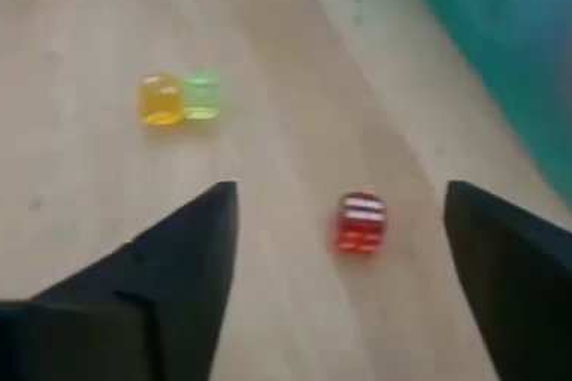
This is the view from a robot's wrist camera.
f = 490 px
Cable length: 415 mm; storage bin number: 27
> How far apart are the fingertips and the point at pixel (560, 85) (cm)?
Around 12.3 centimetres, I'd say.
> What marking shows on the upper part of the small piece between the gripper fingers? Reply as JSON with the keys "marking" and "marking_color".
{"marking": "pale stripes or bands", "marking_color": "white"}
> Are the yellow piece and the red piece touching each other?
No, they are apart.
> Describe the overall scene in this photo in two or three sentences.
Three small, shiny, see-through pieces rest on a pale, wood-like surface: a yellow one and a green one side by side, and a red one on its own. Two dark gripper fingers reach in from the lower left and right, on either side of the red piece. A blurry teal area fills the upper right corner.
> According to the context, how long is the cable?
415 mm
